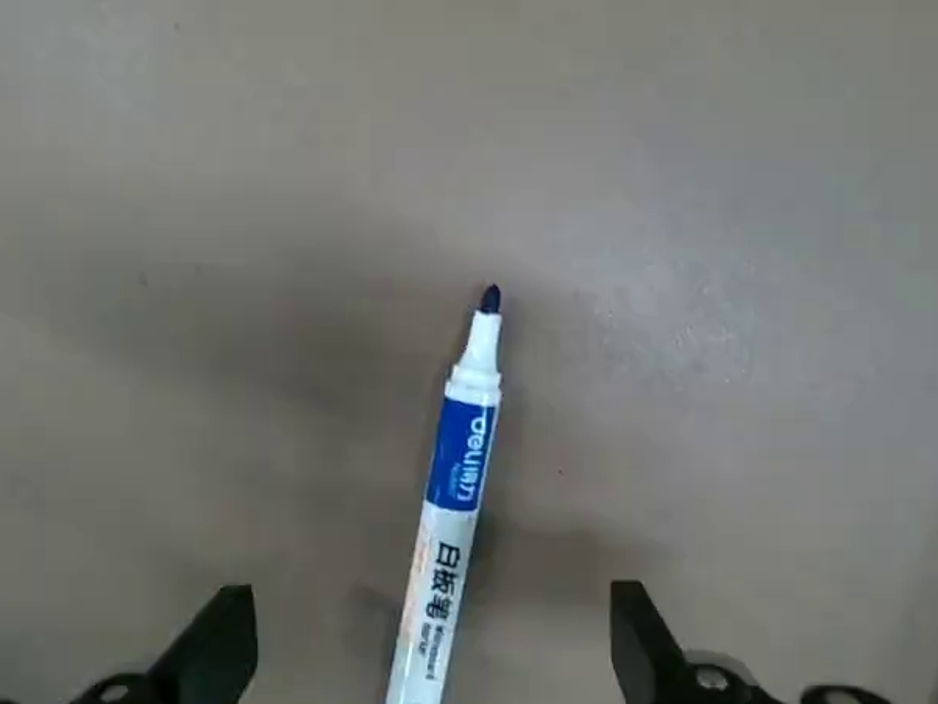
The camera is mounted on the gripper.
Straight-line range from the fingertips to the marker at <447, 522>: 17mm.
